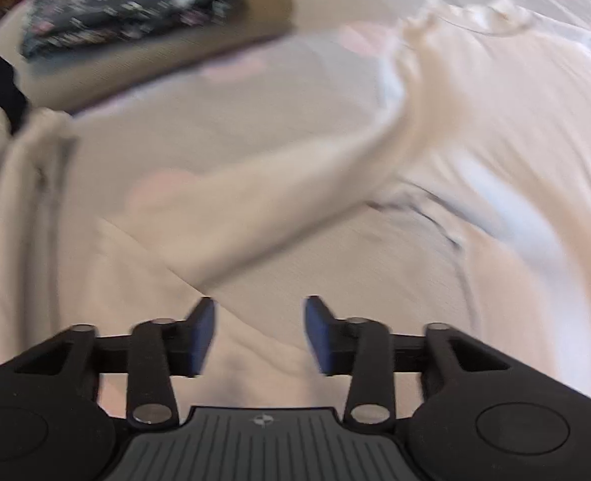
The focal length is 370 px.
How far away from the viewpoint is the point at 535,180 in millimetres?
271

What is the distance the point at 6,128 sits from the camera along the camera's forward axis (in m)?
0.209

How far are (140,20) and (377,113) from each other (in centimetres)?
24.5

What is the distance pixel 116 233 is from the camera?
10.66 inches

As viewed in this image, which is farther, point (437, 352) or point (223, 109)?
point (223, 109)

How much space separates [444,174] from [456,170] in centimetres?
1.2

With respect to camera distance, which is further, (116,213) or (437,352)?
(116,213)

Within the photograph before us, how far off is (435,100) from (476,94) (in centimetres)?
5.0

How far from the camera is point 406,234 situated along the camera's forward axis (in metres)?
0.259

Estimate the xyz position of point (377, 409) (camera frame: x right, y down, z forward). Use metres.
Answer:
(0.016, 0.032, 0.065)

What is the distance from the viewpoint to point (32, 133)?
23.9 centimetres

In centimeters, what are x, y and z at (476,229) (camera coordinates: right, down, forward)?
(13.7, -0.7, 25.7)

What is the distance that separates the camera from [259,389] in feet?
0.721

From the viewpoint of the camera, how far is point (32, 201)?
235 millimetres

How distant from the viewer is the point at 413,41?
0.354 meters

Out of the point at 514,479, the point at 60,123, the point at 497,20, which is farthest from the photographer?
the point at 497,20

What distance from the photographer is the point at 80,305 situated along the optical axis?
247 millimetres

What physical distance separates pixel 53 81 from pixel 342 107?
0.960 feet

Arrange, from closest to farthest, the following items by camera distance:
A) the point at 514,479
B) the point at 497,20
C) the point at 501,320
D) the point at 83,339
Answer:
the point at 514,479 < the point at 83,339 < the point at 501,320 < the point at 497,20

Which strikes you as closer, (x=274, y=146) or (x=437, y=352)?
(x=437, y=352)

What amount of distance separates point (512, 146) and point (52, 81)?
1.483 ft

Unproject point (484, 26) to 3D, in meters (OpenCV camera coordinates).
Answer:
(0.239, -0.253, 0.355)

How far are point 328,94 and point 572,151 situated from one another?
251mm
